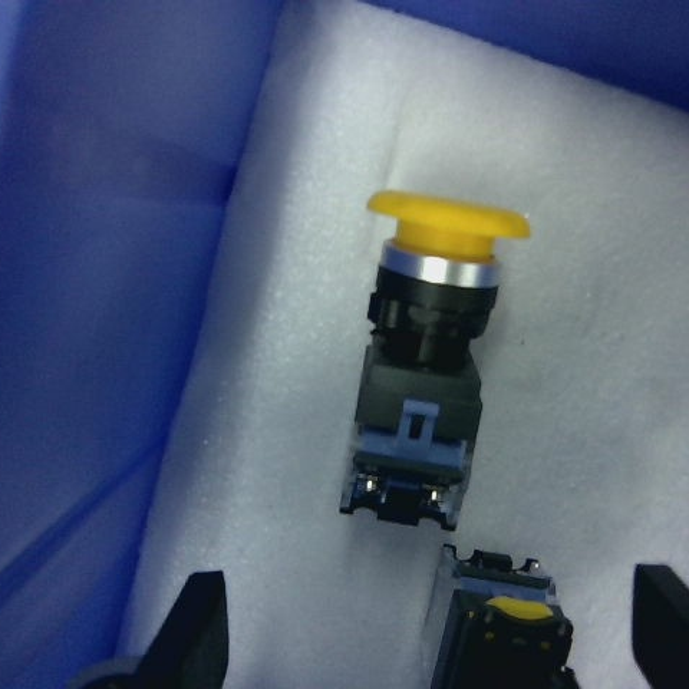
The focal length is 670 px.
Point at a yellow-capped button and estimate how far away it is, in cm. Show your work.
Pixel: (447, 228)
Endpoints: (442, 256), (452, 199)
Size in pixels = sqrt((452 - 442)^2 + (256 - 199)^2) = 58 px
Physical size ≈ 1.3 cm
Distance = focal length * physical size / size in pixels = 670 * 1.3 / 58 = 15.0 cm
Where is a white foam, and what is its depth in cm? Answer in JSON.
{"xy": [648, 352], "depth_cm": 18.8}
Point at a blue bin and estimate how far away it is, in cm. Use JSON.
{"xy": [79, 128], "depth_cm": 9.9}
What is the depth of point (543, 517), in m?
0.196
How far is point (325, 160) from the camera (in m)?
0.181
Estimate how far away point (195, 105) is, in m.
0.142
